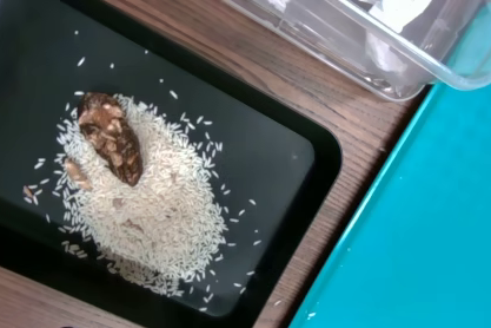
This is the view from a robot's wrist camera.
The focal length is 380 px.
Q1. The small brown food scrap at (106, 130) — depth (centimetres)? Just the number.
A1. 25.8

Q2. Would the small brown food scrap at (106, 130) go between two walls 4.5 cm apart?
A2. Yes.

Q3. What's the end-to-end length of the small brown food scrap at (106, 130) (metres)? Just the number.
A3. 0.065

